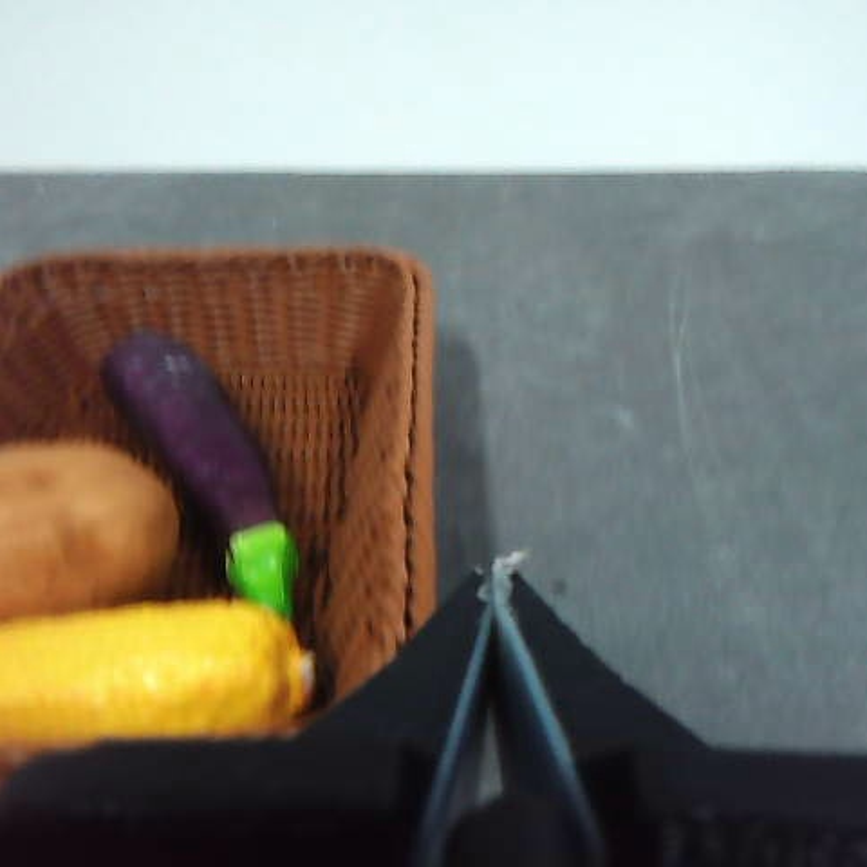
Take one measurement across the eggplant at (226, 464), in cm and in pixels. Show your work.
True size ≈ 3.0 cm
Endpoints: (184, 492), (257, 445)
Size in the image = √((257 − 184)² + (492 − 445)²) = 87 px
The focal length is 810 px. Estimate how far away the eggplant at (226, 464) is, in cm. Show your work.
Depth = focal length × true size / size in the image = 810 × 3.0 / 87 = 27.9 cm
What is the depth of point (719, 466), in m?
0.36
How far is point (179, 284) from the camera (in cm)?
38.2
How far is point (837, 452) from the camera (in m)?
0.37
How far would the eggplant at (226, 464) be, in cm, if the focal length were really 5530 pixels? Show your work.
Depth = focal length × true size / size in the image = 5530 × 3.0 / 87 = 190.7 cm
